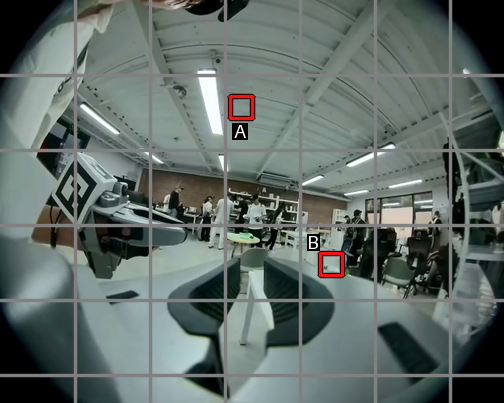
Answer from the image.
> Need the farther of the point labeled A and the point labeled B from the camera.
The point labeled B.
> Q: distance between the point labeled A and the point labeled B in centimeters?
428 centimetres.
